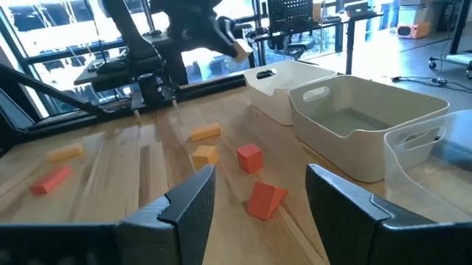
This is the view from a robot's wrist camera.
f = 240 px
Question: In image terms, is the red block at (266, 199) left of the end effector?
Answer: No.

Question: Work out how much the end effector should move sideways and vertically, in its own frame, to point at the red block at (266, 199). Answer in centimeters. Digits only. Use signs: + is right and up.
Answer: [2.0, -11.9]

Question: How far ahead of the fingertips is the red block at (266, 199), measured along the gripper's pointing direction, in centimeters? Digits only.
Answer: 14.5

